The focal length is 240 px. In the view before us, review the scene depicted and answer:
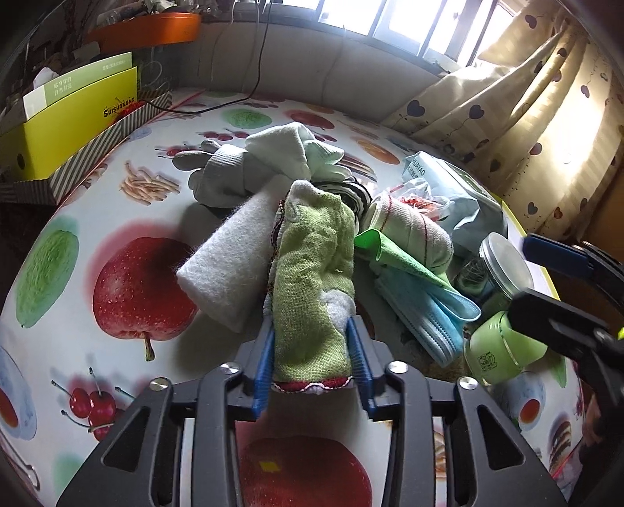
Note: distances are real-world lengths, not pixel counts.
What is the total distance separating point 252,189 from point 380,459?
0.19m

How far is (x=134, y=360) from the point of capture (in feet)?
0.33

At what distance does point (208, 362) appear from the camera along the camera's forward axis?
11.4 cm

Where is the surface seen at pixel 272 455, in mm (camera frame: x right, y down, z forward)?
(-19, 98, 91)

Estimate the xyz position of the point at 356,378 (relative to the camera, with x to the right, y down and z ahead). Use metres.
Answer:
(0.019, 0.047, 0.088)

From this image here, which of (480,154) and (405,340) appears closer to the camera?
(405,340)

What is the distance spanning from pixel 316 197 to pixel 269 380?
88 mm

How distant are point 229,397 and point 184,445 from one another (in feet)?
0.21

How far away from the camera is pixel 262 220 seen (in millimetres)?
138

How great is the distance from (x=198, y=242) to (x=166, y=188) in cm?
7.7

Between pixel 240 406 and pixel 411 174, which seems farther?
pixel 411 174

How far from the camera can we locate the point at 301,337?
0.10m

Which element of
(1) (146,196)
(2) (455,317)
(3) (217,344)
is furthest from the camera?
(1) (146,196)

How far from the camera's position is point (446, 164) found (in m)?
0.24

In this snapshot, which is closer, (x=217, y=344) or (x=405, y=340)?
(x=217, y=344)

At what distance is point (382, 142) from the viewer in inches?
16.16

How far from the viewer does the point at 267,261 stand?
0.14 metres

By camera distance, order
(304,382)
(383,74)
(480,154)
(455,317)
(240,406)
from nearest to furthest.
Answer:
(240,406) → (304,382) → (455,317) → (383,74) → (480,154)

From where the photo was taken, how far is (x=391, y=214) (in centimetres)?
15.7

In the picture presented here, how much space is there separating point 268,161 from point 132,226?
0.12m

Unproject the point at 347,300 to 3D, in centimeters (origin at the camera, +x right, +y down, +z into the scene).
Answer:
(1.8, 1.9, 11.7)

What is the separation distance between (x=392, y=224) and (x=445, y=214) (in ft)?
0.31

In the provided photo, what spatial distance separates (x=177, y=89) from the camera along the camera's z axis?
408 mm
